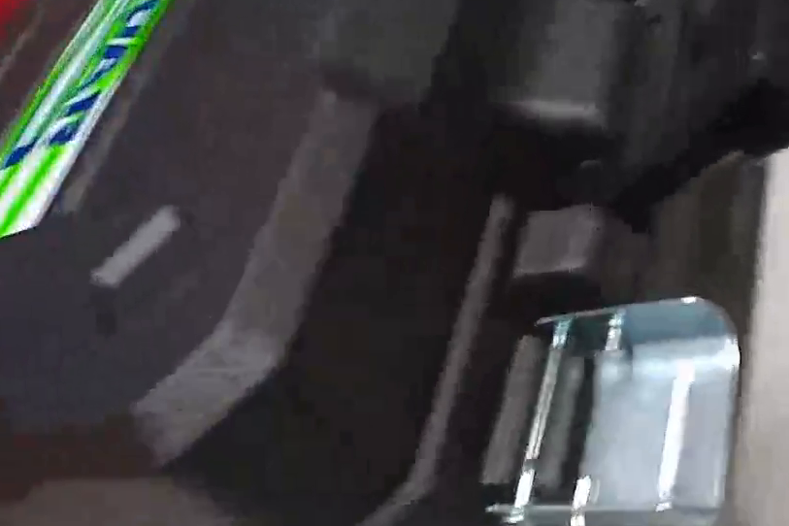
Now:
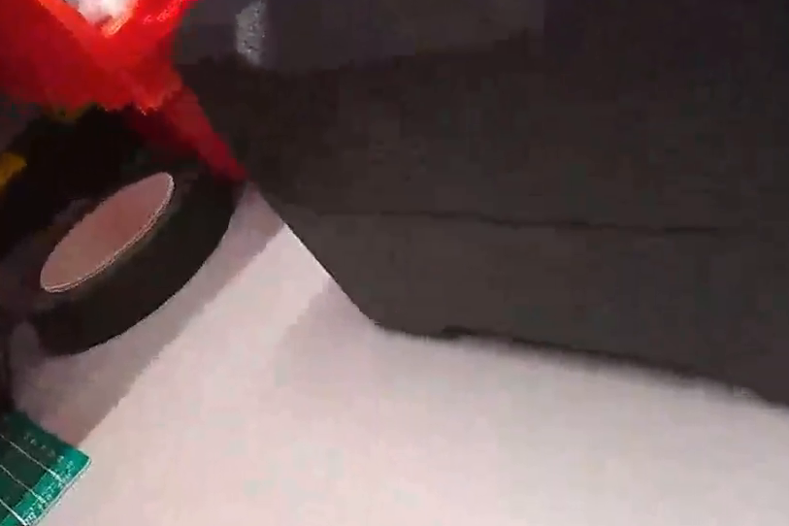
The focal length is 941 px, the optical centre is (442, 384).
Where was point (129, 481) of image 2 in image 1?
out of view
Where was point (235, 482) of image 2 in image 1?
out of view
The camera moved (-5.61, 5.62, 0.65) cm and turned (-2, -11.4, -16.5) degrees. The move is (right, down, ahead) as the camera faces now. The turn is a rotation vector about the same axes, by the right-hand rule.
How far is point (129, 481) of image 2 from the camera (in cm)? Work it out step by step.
Same point in image 1: out of view, so can't triangulate
Depth by eye: about 32.0 cm
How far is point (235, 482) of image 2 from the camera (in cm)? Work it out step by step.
Same point in image 1: out of view, so can't triangulate
Depth by eye: about 28.9 cm
